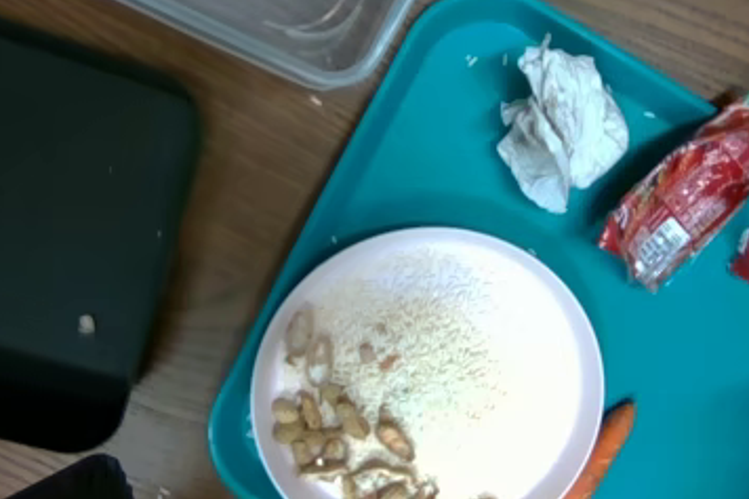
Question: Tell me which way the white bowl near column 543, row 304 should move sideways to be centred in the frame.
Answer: left

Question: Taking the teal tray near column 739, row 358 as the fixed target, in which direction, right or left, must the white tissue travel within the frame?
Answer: right

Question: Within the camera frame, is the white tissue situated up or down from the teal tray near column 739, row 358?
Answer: up

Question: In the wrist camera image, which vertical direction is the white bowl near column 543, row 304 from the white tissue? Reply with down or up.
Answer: down

